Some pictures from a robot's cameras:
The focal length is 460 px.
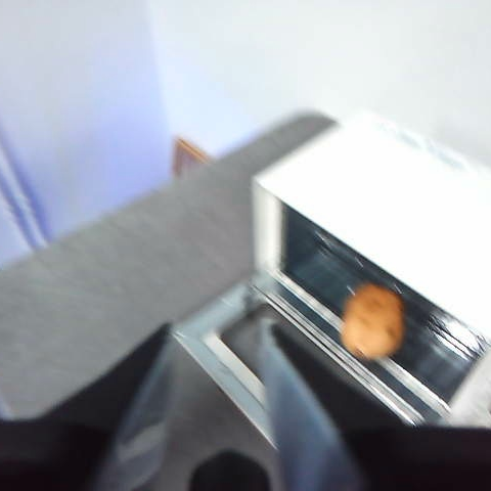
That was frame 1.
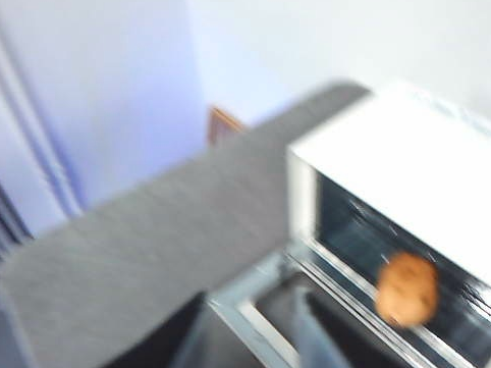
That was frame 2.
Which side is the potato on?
Right
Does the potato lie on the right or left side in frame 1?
Right
